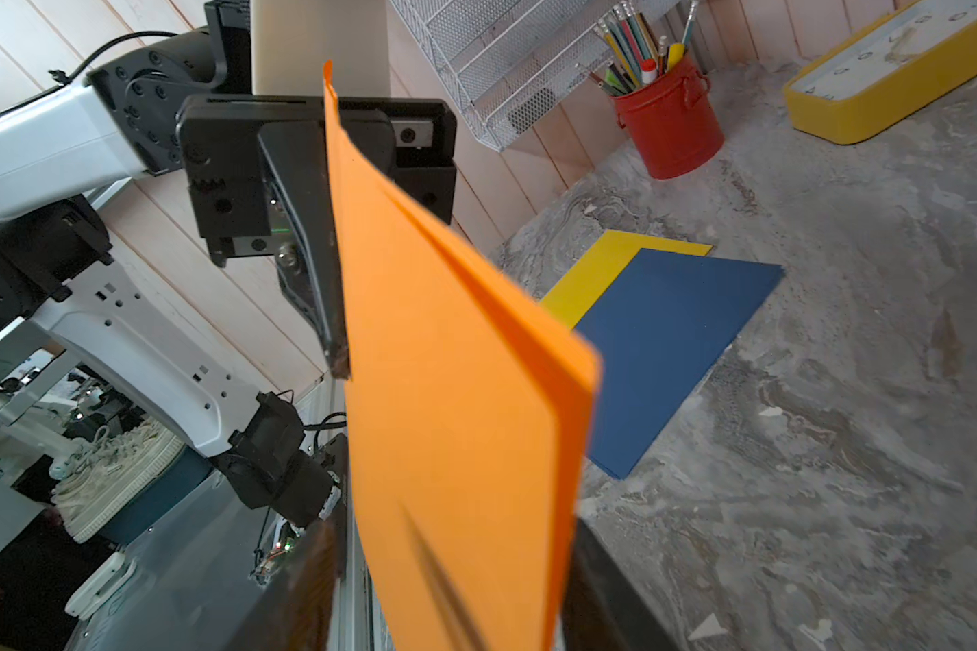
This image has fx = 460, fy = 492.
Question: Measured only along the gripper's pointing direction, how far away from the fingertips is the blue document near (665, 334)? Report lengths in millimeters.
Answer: 282 millimeters

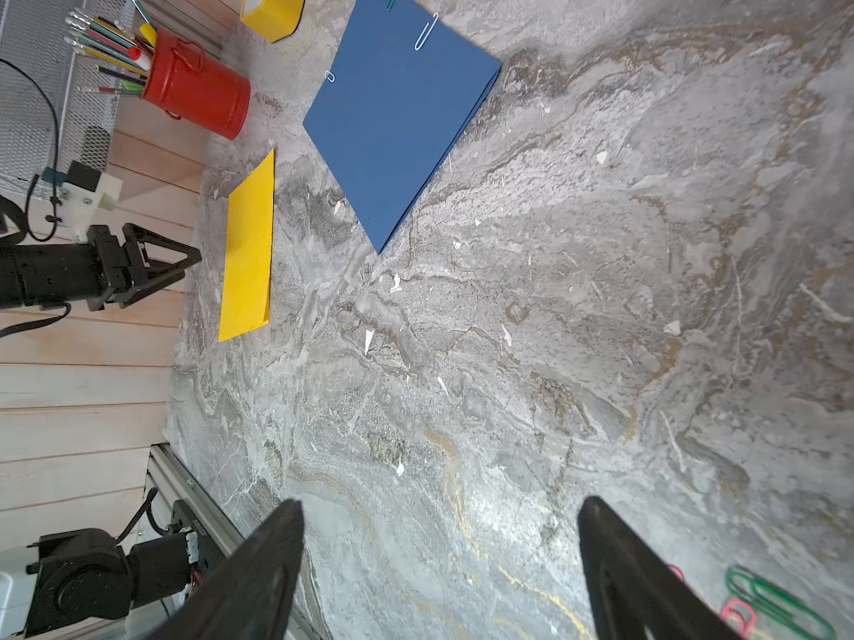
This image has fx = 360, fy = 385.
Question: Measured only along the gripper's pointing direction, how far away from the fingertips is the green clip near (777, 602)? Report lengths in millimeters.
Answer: 9 millimeters

